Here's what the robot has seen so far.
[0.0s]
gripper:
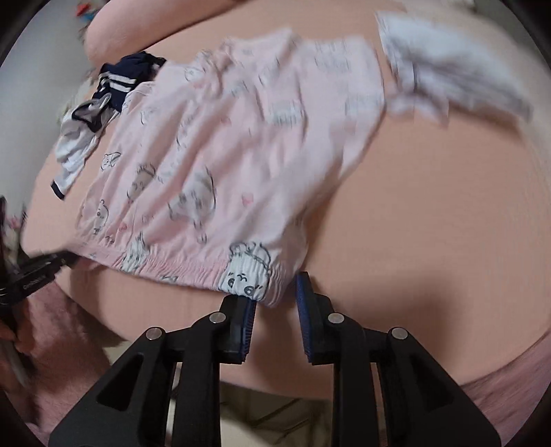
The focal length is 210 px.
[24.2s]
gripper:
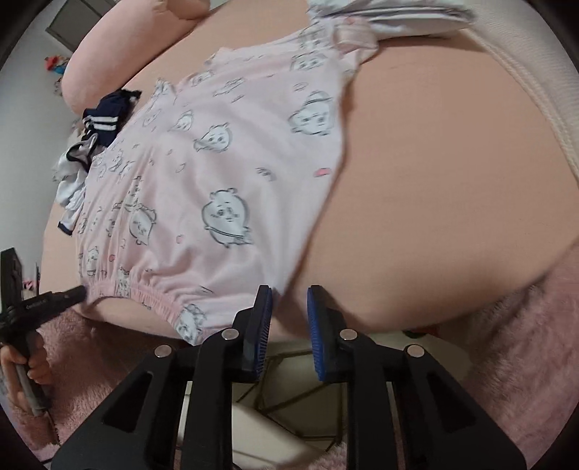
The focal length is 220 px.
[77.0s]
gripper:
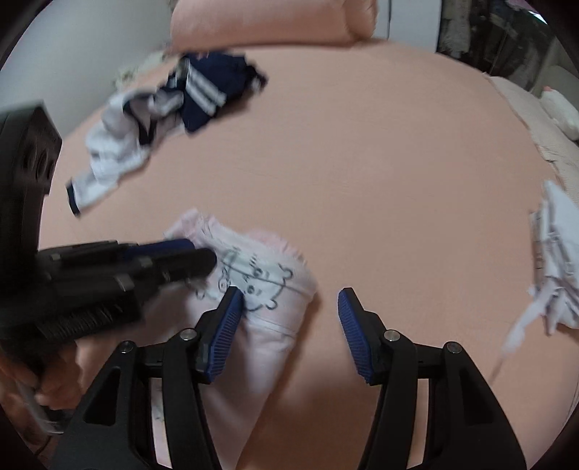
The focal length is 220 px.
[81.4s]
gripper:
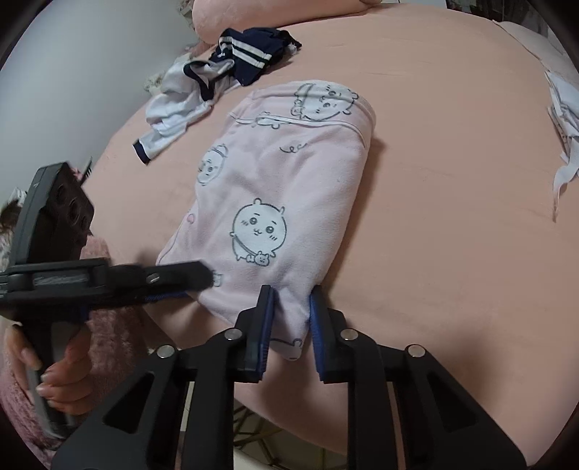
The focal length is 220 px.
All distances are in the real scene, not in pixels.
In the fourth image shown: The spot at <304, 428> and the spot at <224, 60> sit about 50.0 cm from each other.
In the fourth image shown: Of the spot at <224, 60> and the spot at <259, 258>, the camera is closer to the spot at <259, 258>.
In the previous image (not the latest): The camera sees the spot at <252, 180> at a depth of 22.6 cm.
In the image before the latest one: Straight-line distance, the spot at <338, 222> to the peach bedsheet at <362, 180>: 5.8 cm.
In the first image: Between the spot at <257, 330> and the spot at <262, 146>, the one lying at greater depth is the spot at <262, 146>.
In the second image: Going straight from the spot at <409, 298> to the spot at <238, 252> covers 10.9 cm.
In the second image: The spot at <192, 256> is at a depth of 15.3 cm.
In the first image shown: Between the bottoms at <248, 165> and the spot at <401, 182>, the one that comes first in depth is the spot at <401, 182>.
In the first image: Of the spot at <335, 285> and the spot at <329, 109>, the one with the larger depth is the spot at <329, 109>.
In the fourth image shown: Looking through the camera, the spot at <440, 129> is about 15.2 cm away.
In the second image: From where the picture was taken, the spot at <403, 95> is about 14.3 cm away.
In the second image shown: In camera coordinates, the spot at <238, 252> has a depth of 14.2 cm.
